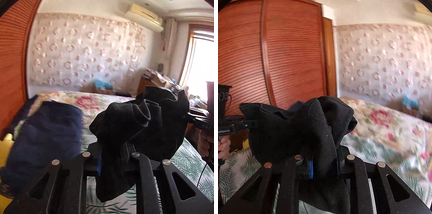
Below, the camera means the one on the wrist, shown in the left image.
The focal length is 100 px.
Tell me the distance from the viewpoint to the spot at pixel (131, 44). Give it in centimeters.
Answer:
approx. 177 centimeters
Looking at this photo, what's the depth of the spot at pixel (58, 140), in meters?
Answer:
approx. 0.22 meters
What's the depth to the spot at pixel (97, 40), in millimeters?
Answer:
approx. 1608 millimeters
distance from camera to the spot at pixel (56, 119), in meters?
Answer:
approx. 0.27 meters
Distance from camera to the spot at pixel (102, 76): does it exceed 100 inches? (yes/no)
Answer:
no
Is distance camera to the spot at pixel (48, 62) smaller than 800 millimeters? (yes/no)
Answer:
no
